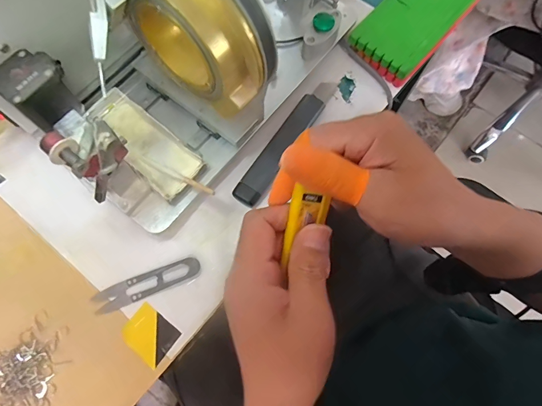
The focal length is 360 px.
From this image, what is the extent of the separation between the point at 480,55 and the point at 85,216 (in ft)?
3.567

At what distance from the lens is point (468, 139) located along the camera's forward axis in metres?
1.197

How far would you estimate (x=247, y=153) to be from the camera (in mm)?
388

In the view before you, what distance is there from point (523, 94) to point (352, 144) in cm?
120.5

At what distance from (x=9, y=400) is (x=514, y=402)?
39.1cm

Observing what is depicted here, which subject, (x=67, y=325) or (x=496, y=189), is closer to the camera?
(x=67, y=325)

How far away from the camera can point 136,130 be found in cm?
36.4

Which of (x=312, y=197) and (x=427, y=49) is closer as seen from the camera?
(x=312, y=197)

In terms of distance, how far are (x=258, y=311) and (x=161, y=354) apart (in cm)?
15.8

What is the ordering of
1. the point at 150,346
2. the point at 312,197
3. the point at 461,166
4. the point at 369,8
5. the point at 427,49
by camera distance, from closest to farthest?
the point at 312,197 → the point at 150,346 → the point at 427,49 → the point at 369,8 → the point at 461,166

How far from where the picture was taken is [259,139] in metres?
0.392

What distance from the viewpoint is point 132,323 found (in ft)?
1.082

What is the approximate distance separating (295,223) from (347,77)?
25.3 cm

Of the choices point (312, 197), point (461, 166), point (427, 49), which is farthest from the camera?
point (461, 166)

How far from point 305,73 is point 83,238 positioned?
29.4cm

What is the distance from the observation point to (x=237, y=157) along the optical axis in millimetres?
386

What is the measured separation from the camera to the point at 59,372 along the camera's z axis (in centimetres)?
31.9

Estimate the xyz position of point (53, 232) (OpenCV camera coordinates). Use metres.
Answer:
(-0.213, 0.029, 0.352)

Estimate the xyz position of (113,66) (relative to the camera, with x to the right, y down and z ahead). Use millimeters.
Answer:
(-156, -135, 355)

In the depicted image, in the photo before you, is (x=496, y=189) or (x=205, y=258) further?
(x=496, y=189)

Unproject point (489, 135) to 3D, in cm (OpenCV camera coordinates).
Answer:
(67.2, -20.8, 110.5)

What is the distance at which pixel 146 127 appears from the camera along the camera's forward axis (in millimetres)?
367

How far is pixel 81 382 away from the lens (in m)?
0.318
